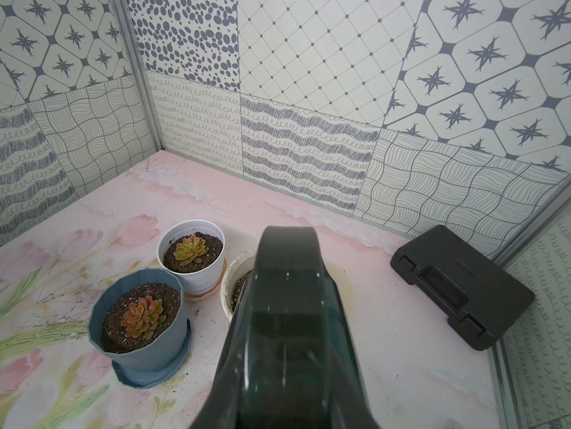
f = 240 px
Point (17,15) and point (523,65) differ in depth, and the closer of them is point (523,65).
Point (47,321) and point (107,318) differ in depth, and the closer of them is point (107,318).
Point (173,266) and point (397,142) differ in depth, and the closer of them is point (173,266).
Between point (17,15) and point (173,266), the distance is sixty-four centimetres.
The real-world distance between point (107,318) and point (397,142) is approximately seventy centimetres.
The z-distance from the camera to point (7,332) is forty-five centimetres.
